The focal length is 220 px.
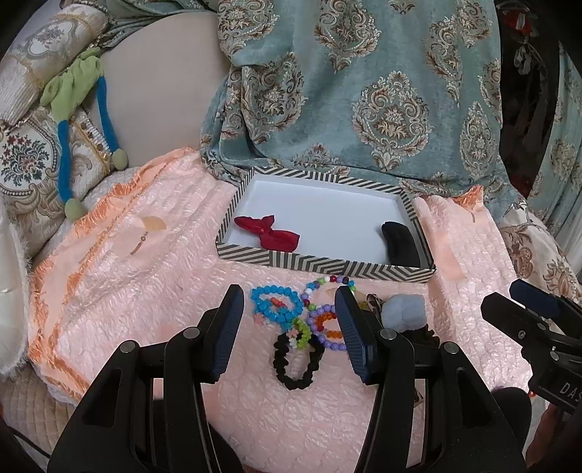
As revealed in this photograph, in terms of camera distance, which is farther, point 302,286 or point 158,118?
point 158,118

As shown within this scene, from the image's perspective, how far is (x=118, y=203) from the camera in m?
0.39

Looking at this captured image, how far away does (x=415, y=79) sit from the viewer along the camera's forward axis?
0.38 metres

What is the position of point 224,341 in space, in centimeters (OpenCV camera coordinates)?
(-2.5, 4.0, 7.8)

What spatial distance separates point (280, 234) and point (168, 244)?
7.44 inches

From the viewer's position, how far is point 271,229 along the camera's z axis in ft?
1.15

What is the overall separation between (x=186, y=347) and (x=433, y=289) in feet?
1.12

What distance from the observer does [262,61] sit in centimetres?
38.1

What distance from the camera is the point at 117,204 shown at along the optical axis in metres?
0.39

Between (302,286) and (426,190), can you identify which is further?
(426,190)

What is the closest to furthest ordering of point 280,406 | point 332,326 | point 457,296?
point 280,406
point 332,326
point 457,296

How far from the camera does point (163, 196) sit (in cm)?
42.4

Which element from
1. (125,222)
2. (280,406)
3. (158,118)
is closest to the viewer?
(280,406)

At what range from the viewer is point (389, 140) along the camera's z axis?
1.542 feet

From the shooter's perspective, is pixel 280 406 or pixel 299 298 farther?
pixel 299 298

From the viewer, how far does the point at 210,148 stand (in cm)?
49.0

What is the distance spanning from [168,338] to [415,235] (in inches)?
16.41

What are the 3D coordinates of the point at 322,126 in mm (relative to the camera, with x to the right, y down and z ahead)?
(82, -265, 479)

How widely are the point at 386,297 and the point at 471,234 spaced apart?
1.091 ft

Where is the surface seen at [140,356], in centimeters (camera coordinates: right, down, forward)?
(-5.5, 4.4, 6.2)

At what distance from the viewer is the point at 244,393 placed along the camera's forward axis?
19.0 centimetres

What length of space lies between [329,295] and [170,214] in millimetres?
327

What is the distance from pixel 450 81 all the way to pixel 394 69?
14.6cm
